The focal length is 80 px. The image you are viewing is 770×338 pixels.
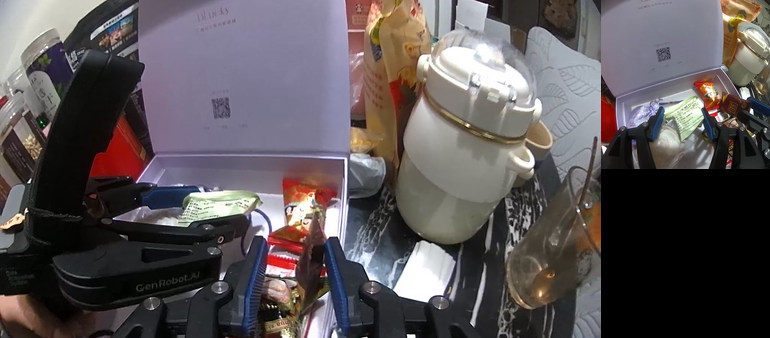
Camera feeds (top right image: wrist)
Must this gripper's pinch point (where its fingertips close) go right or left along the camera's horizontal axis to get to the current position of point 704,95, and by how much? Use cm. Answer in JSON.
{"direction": "right", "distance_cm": 4.1}

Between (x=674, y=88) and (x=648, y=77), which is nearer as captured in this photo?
(x=648, y=77)

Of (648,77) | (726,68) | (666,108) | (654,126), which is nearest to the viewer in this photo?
(654,126)

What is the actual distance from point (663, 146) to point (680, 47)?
0.127m

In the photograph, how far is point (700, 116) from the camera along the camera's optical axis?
93 millimetres

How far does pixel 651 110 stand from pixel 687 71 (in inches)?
3.61

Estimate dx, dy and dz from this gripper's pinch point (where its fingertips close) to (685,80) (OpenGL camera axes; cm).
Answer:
(0.7, 4.8, -1.6)

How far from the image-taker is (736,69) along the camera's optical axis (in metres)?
0.157

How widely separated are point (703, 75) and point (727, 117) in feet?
0.307

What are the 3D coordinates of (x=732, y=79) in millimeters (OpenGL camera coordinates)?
(124, 13, -185)

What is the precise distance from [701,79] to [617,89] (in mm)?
160

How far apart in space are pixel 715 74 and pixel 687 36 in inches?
3.68

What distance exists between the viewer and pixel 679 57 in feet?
0.369

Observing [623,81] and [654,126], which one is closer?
[654,126]

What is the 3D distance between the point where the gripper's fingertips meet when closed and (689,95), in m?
0.044

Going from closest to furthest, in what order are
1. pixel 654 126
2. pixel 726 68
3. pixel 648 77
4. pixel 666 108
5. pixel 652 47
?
pixel 654 126
pixel 652 47
pixel 648 77
pixel 666 108
pixel 726 68

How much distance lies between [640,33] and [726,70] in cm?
18.3

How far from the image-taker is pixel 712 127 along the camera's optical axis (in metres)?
0.067

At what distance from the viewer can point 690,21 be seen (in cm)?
8.6

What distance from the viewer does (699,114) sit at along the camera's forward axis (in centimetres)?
9.5

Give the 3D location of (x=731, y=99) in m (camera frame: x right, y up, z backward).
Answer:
(0.079, -0.024, -0.118)

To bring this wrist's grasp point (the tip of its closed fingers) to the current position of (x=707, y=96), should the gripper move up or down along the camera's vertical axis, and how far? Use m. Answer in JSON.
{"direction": "up", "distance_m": 0.019}

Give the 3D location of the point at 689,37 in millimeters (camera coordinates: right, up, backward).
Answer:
(6, 67, -99)

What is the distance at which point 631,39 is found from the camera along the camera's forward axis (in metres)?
0.073

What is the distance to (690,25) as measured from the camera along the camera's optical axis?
0.089 m

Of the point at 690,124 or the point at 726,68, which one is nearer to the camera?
the point at 690,124

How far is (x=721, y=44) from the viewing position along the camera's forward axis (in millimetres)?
123
